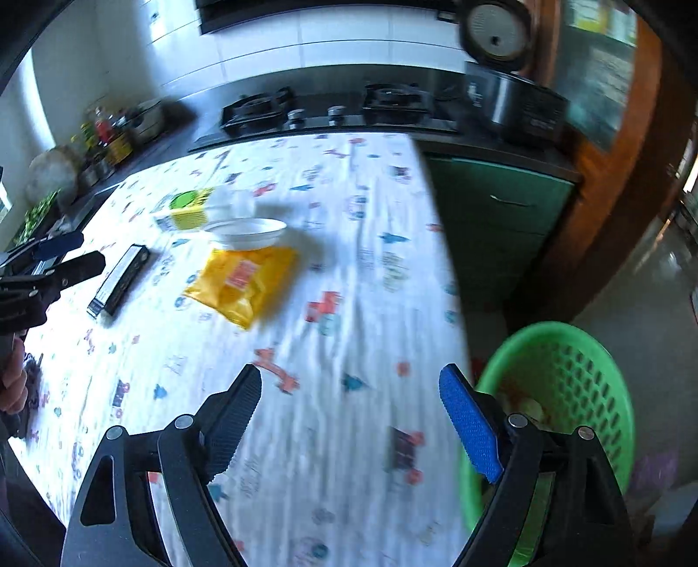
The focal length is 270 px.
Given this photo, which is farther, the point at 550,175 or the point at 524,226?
the point at 524,226

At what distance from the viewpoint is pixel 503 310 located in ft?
3.447

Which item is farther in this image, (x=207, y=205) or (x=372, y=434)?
(x=207, y=205)

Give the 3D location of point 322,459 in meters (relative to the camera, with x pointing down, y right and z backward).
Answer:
(0.118, -0.019, -0.170)

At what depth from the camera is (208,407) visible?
0.077m

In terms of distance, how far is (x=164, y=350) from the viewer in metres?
0.223

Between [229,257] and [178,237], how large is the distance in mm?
153

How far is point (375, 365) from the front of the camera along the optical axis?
0.212m

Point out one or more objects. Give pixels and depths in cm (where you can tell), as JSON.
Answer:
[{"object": "green cabinet", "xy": [493, 218], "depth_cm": 65.3}, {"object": "green mesh basket", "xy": [563, 380]}]

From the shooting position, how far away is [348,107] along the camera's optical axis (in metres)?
0.660

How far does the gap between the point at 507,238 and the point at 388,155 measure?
51.6cm

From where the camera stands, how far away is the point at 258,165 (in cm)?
42.3

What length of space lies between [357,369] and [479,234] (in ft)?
2.212

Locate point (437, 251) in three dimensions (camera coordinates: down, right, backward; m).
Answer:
(-0.049, 0.098, -0.280)

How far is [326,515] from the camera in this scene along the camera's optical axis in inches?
5.67

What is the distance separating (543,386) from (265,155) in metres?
0.612

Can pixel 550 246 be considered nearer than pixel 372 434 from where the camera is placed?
No

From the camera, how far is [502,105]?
1.451 ft
